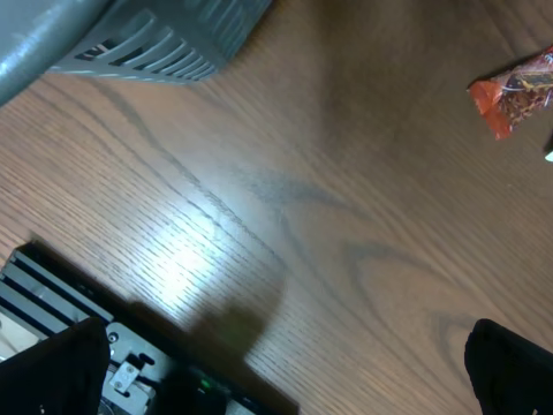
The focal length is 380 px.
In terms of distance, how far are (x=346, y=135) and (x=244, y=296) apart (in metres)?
0.173

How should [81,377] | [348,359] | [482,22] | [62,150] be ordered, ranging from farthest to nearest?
[348,359], [62,150], [482,22], [81,377]

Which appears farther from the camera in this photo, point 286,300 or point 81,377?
point 286,300

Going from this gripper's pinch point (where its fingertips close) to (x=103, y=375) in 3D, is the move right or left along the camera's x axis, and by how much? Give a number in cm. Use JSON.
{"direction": "left", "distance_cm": 4.6}

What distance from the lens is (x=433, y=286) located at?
340 millimetres

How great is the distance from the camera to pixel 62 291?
1.105ft

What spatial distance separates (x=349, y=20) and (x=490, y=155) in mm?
166

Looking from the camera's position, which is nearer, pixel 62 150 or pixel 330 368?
pixel 62 150

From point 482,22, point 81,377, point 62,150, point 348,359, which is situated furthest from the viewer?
point 348,359

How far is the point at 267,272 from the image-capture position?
344 millimetres

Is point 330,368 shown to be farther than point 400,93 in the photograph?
Yes

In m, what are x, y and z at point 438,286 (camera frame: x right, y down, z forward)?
(0.150, 0.073, 0.340)

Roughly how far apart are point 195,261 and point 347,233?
14.1cm

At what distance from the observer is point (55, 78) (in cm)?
32.2

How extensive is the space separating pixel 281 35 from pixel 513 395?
29.9 cm

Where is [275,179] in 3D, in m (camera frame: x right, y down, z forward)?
(0.000, -0.025, 0.329)

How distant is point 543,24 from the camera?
0.299 metres

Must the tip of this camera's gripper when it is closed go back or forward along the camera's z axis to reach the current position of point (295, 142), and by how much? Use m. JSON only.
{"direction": "forward", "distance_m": 0.228}

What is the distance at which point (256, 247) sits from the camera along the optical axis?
341mm

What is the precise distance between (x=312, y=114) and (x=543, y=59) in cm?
19.1

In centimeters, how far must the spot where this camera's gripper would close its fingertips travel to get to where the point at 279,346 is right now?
27.9

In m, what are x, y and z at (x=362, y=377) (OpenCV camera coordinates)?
(0.083, 0.165, 0.359)

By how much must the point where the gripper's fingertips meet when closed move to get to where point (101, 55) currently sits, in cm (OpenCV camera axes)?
(-5.9, -8.4, 2.9)

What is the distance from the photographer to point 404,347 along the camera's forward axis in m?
0.352

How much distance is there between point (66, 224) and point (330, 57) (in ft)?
0.910

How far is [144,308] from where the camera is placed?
1.167ft

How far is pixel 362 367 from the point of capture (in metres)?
0.357
